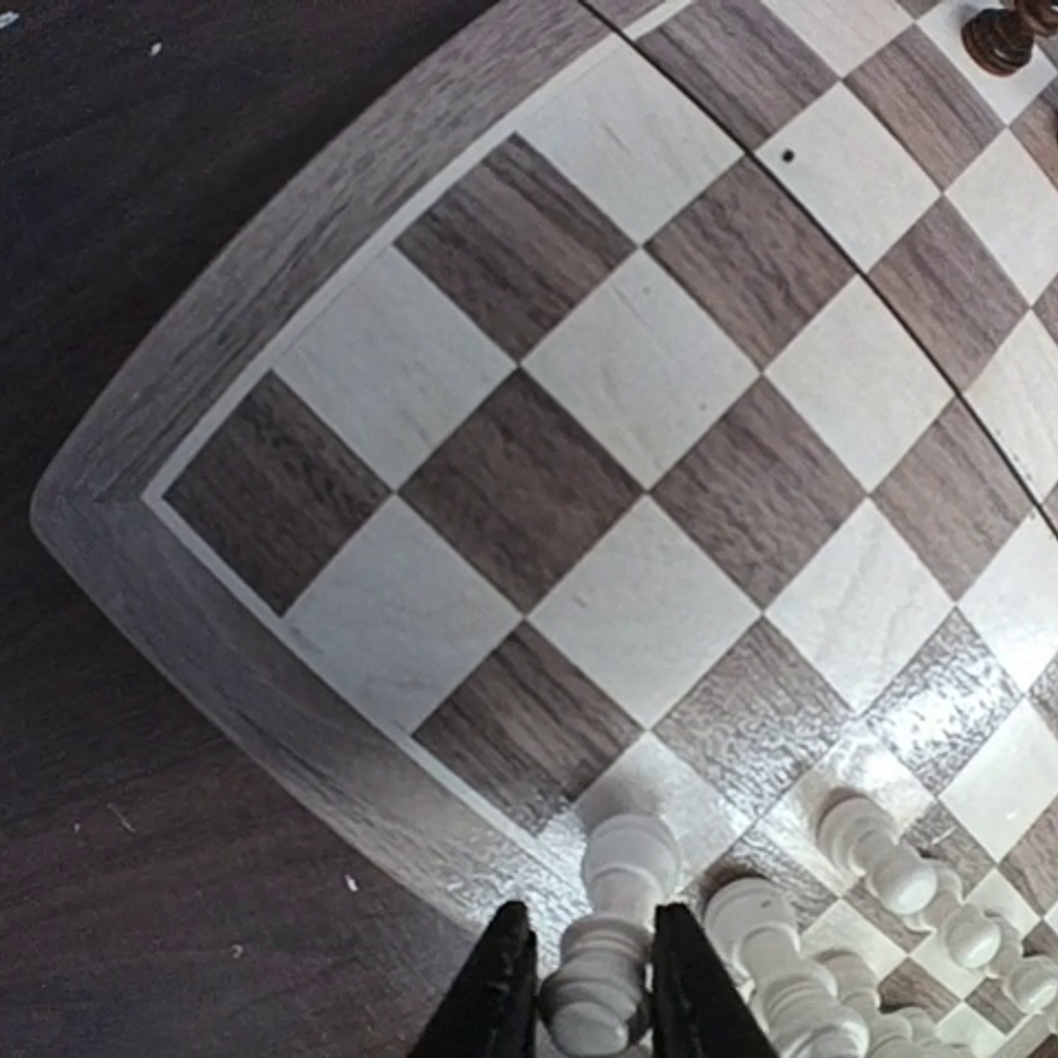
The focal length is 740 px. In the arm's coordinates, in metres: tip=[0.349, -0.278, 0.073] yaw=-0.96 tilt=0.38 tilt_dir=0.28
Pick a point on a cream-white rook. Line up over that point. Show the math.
Cream-white rook: pixel (596, 992)
Spot straight below the gripper: (596, 936)
Gap right in the picture ~ -0.002 m
Gap up in the picture ~ 0.002 m
Picture right, in the arm's axes = (cos(yaw), sin(yaw)) = (cos(-0.96), sin(-0.96)) = (0.574, -0.819)
Picture up, in the arm's axes = (-sin(yaw), cos(yaw)) = (0.819, 0.574)
Move = gap right * picture right + gap up * picture up = -0.002 * (0.574, -0.819) + 0.002 * (0.819, 0.574) = (0.000, 0.003) m
Target = tip + move = (0.349, -0.278) + (0.000, 0.003) = (0.349, -0.275) m
Distance to move = sqrt(0.000**2 + 0.003**2) = 0.003 m
Already lined up (within 0.02 m)? 0.003 < 0.02, so yes
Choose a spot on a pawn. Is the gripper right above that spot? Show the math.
Pawn: pixel (1001, 34)
Spot straight below the gripper: (596, 936)
Gap right in the picture ~ 0.091 m
Gap up in the picture ~ 0.162 m
Picture right, in the arm's axes = (cos(yaw), sin(yaw)) = (cos(-0.96), sin(-0.96)) = (0.574, -0.819)
Picture up, in the arm's axes = (-sin(yaw), cos(yaw)) = (0.819, 0.574)
Move = gap right * picture right + gap up * picture up = 0.091 * (0.574, -0.819) + 0.162 * (0.819, 0.574) = (0.185, 0.018) m
Target = tip + move = (0.349, -0.278) + (0.185, 0.018) = (0.534, -0.260) m
Distance to move = sqrt(0.185**2 + 0.018**2) = 0.186 m
Lined up (within 0.02 m)? 0.186 >= 0.02, so no
